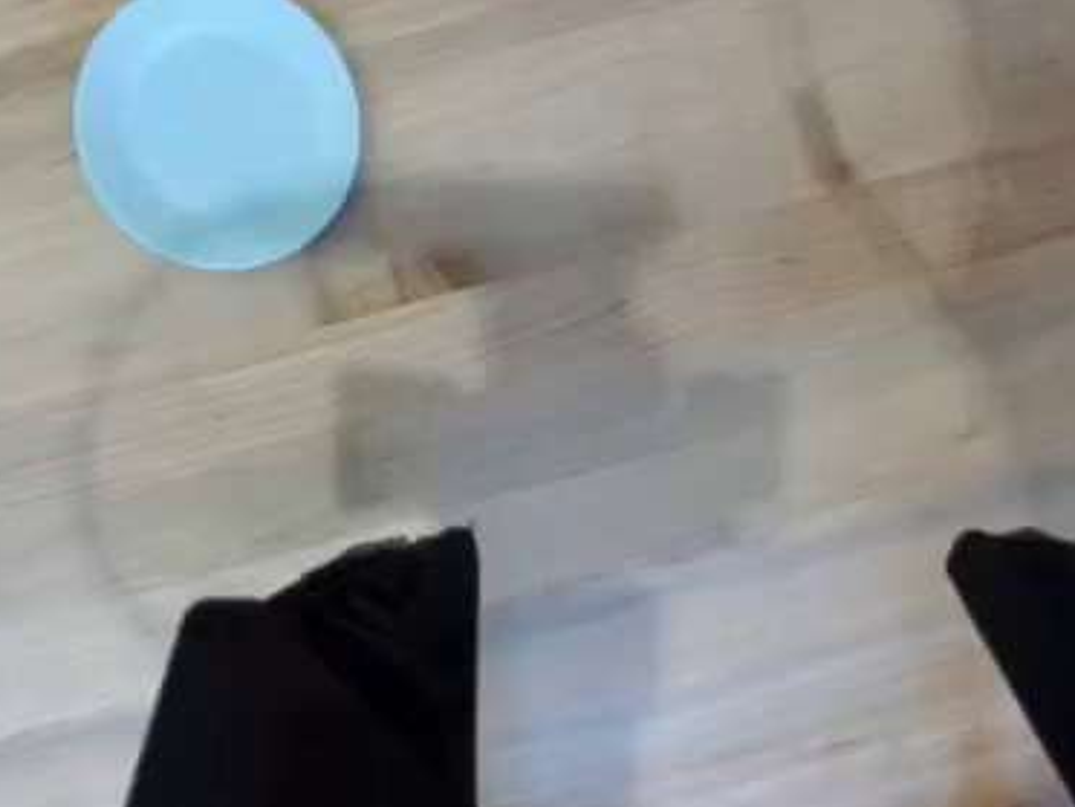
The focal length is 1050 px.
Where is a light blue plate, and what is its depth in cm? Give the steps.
Position in the image: (218, 122)
Edge pixels: (76, 122), (359, 122)
Apparent size = 359 − 76 = 283 px
Real size ≈ 11.4 cm
Distance from the camera = focal length × real size / apparent size = 1050 × 11.4 / 283 = 42.3 cm
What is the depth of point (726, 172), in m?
0.45
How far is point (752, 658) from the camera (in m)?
0.49
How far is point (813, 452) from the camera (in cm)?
47.3
